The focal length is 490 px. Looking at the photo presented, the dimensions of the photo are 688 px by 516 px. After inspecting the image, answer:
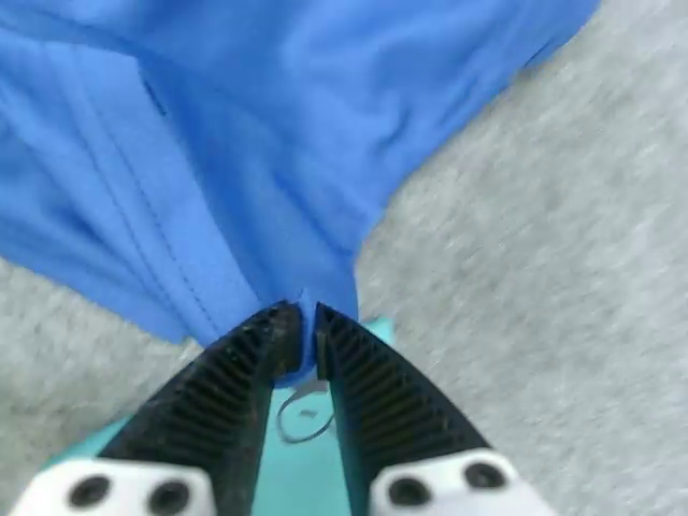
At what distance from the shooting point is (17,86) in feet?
0.47

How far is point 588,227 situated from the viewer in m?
0.23

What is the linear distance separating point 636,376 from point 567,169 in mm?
129

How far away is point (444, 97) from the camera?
17.6 cm

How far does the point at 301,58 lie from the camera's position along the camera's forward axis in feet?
0.54

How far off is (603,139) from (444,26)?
96 mm

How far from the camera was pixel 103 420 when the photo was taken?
0.625 feet

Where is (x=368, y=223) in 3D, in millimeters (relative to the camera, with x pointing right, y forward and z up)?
(11, 177, 10)

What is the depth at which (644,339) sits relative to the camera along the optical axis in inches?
10.07

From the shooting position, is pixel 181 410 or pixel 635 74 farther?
pixel 635 74

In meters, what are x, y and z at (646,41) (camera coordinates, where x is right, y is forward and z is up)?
(0.130, 0.205, 0.088)

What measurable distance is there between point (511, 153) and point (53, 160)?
0.17m

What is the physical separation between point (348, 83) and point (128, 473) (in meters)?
0.14

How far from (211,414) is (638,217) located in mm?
219

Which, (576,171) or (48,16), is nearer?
(48,16)

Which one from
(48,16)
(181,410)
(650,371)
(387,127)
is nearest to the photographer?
(181,410)

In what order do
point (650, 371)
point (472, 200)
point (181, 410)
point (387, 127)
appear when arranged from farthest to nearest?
point (650, 371)
point (472, 200)
point (387, 127)
point (181, 410)

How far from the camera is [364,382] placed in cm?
10.6

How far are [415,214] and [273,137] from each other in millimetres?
67

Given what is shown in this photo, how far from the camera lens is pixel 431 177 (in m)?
0.20

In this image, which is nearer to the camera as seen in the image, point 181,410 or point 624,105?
point 181,410

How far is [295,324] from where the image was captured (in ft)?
0.42

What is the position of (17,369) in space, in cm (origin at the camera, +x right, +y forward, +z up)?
(-11.5, 17.6, -4.3)
